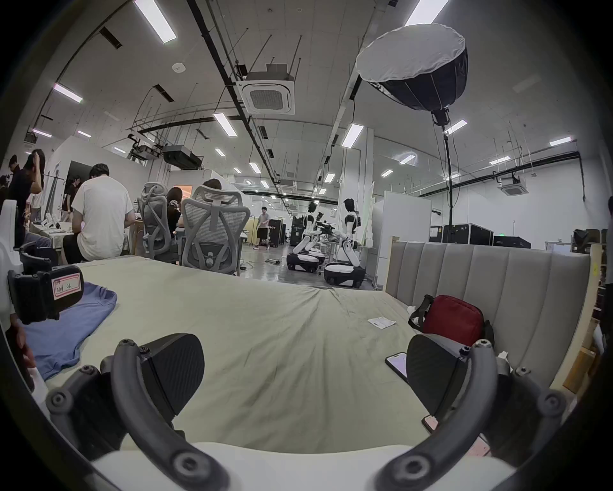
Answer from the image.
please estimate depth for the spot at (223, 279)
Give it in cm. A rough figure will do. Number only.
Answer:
96
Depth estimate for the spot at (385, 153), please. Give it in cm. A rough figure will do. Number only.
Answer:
583
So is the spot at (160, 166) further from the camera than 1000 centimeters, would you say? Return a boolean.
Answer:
False
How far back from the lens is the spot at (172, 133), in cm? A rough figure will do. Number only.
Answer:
494
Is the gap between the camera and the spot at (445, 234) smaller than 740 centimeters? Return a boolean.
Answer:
True
